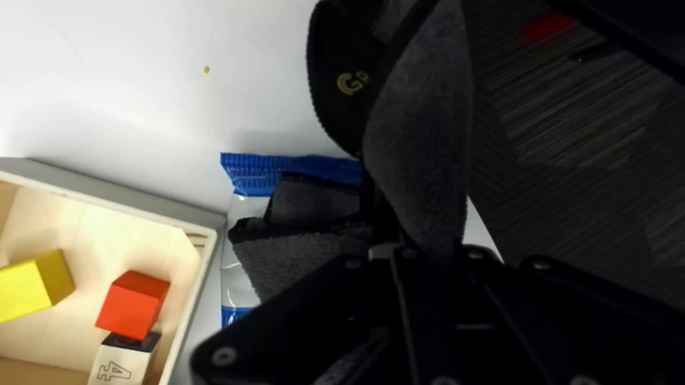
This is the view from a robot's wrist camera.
distant one of the cloth at pixel (x=420, y=128), the surface at (x=294, y=22):
The surface at (x=294, y=22)
the surface at (x=94, y=35) camera distance:
10.1 inches
the surface at (x=447, y=166) distance from the cloth at pixel (x=420, y=128):
0.6 inches
closer one (the surface at (x=67, y=199), the surface at (x=655, y=148)):
The surface at (x=67, y=199)
